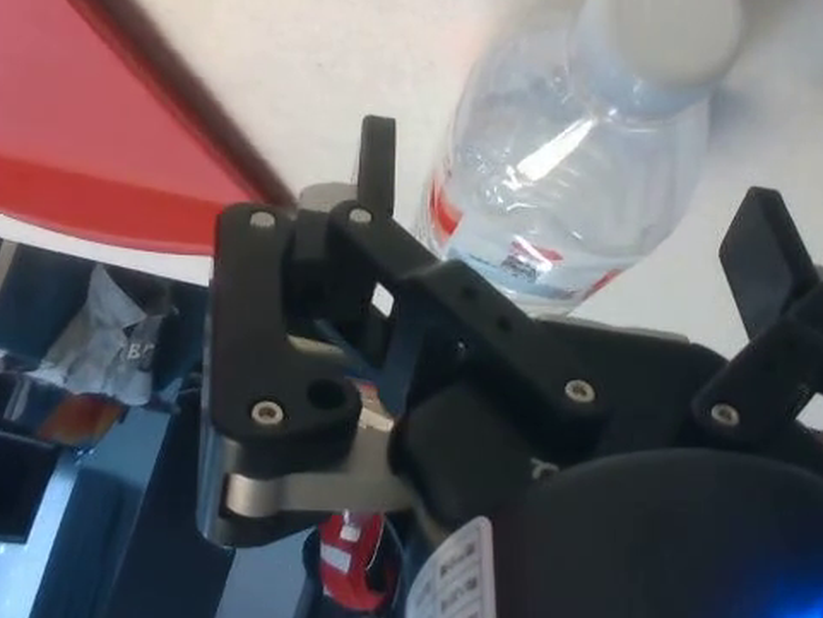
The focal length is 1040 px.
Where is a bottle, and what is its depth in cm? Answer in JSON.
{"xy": [596, 142], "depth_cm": 23.9}
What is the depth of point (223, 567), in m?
4.858
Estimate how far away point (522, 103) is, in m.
0.245
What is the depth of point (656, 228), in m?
0.261
